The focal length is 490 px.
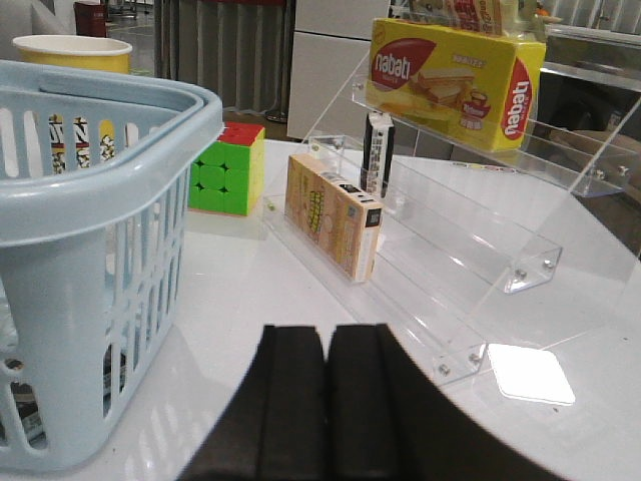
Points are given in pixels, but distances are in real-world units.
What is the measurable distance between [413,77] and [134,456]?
0.41 meters

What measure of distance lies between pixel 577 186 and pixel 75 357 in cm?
33.8

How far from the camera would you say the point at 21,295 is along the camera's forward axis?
0.656 ft

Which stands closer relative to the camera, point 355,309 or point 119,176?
point 119,176

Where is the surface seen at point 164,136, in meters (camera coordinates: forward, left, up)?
(0.256, 0.079, 0.048)

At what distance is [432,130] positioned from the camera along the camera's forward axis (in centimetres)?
48.8

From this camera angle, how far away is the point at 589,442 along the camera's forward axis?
342 millimetres

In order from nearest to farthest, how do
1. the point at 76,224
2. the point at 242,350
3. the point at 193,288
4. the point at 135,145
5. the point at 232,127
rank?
the point at 76,224 → the point at 135,145 → the point at 242,350 → the point at 193,288 → the point at 232,127

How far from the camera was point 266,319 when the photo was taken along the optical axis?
1.403 feet

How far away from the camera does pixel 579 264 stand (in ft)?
1.83

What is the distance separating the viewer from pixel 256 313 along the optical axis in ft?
1.42

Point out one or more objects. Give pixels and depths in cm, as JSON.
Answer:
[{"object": "colour cube", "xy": [228, 165], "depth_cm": 57.1}, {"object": "nabati box", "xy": [451, 75], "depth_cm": 45.4}, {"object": "small carton", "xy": [331, 212], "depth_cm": 49.6}, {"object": "basket", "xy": [101, 200], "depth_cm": 19.0}]

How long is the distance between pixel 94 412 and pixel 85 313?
0.07 meters

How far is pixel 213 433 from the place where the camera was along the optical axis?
0.08 meters

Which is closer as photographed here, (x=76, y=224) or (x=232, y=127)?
(x=76, y=224)

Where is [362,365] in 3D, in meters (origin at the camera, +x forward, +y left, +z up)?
(0.098, -0.009, -0.027)

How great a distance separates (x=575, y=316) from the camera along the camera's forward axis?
482 millimetres

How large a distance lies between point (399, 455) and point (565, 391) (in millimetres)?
369
